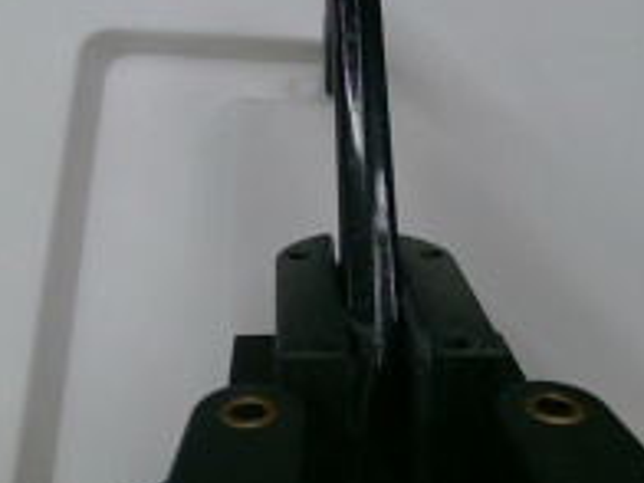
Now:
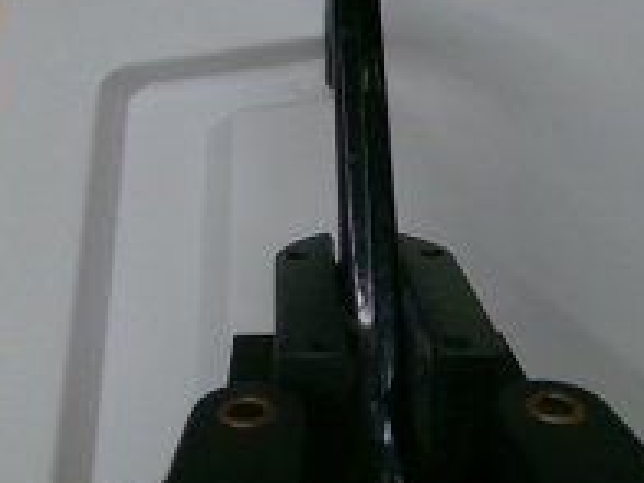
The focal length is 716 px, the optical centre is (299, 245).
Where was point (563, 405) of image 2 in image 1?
on the gripper
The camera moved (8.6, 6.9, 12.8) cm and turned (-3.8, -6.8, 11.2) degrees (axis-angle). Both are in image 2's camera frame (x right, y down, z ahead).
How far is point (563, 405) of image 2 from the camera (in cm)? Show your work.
In image 1: it moves with the camera, so can't triangulate
Depth by eye: about 7.2 cm
